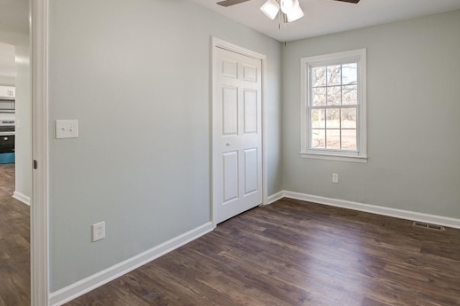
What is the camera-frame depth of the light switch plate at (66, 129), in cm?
187.1
